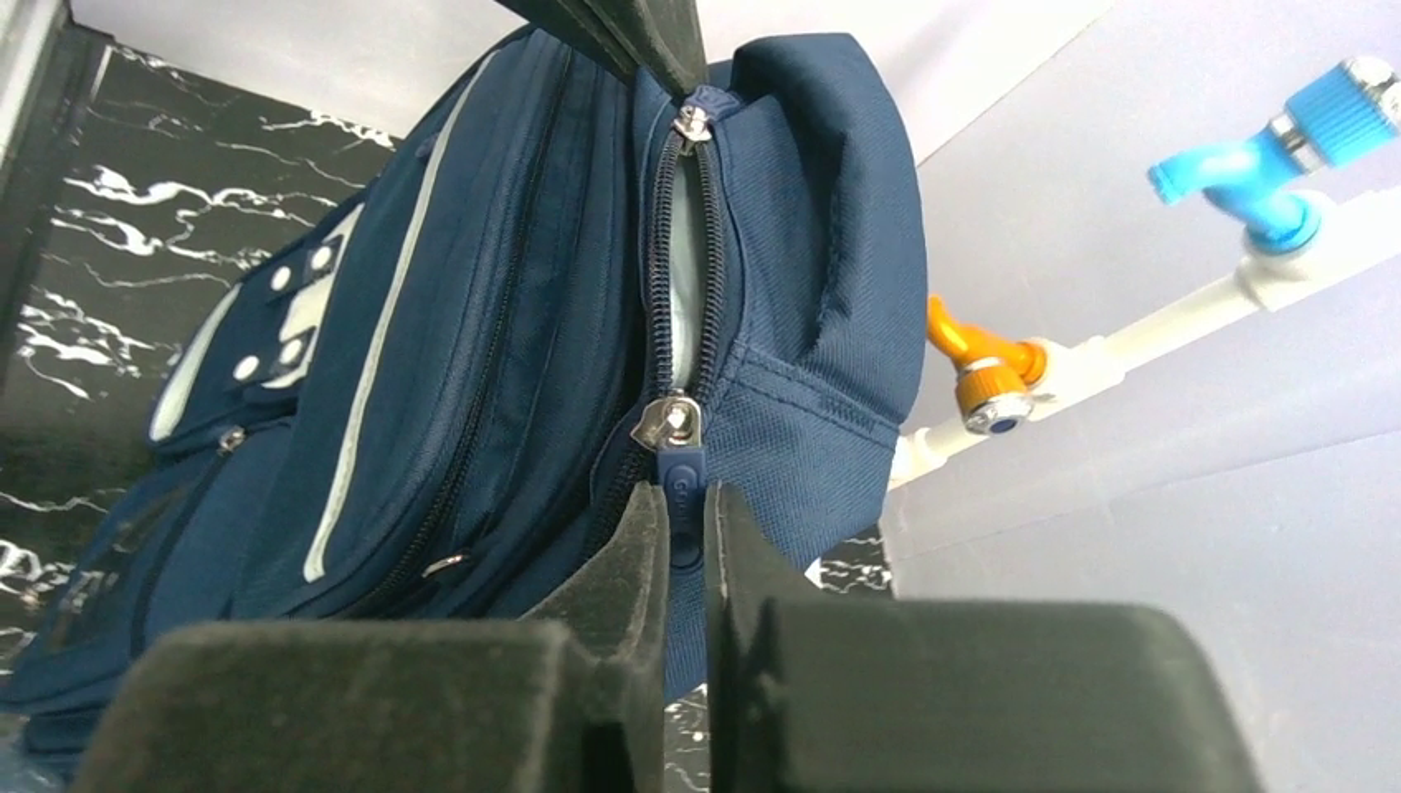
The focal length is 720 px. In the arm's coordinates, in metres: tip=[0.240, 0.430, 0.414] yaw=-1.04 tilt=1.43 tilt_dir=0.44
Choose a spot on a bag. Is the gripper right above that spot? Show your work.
Bag: pixel (600, 306)
Going straight down, the gripper lands at: (664, 488)
Gap right in the picture: about -0.013 m
Gap up in the picture: about 0.047 m
Picture right, in the arm's axes = (cos(yaw), sin(yaw)) = (cos(-1.04), sin(-1.04)) = (0.506, -0.862)
Picture up, in the arm's axes = (-sin(yaw), cos(yaw)) = (0.862, 0.506)
Move = gap right * picture right + gap up * picture up = -0.013 * (0.506, -0.862) + 0.047 * (0.862, 0.506) = (0.034, 0.035) m
Target = tip + move = (0.240, 0.430) + (0.034, 0.035) = (0.274, 0.465) m
Distance to move = sqrt(0.034^2 + 0.035^2) = 0.049 m
Lined up (within 0.02 m)? 0.049 >= 0.02, so no
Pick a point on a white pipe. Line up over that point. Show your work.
White pipe: pixel (1355, 243)
Going straight down, the gripper lands at: (664, 488)
Gap right in the picture: about 0.346 m
Gap up in the picture: about 0.181 m
Picture right, in the arm's axes = (cos(yaw), sin(yaw)) = (cos(-1.04), sin(-1.04)) = (0.506, -0.862)
Picture up, in the arm's axes = (-sin(yaw), cos(yaw)) = (0.862, 0.506)
Move = gap right * picture right + gap up * picture up = 0.346 * (0.506, -0.862) + 0.181 * (0.862, 0.506) = (0.331, -0.207) m
Target = tip + move = (0.240, 0.430) + (0.331, -0.207) = (0.571, 0.223) m
Distance to move = sqrt(0.331^2 + (-0.207)^2) = 0.390 m
Lined up to begin with (within 0.02 m)? 0.390 >= 0.02, so no
